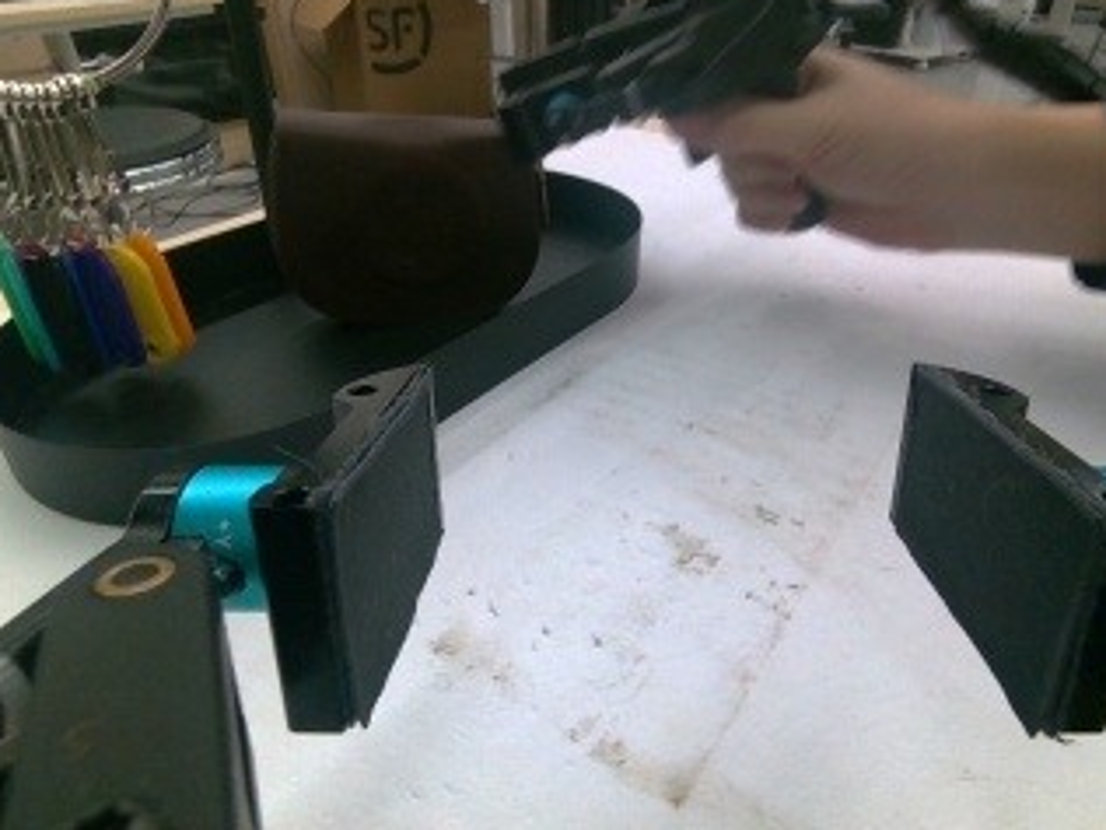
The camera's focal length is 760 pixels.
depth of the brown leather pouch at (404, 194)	29.6 cm.
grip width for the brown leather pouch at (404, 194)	10.8 cm.
